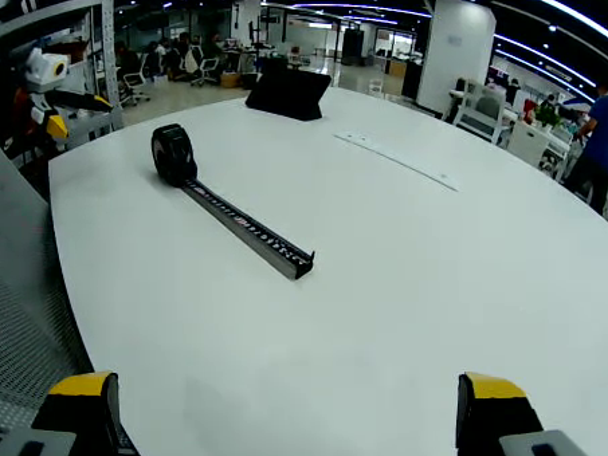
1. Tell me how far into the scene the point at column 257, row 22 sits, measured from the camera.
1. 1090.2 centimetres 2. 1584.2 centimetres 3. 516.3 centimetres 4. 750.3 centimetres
3.
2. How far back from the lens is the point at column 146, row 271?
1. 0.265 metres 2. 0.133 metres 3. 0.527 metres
1.
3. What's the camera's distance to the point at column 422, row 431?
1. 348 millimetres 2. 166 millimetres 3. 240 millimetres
2.
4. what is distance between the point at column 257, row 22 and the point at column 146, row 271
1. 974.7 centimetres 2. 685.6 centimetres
2.
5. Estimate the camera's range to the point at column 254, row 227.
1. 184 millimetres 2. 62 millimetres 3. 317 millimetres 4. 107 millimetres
3.
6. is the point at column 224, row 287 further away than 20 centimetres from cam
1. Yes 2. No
1.
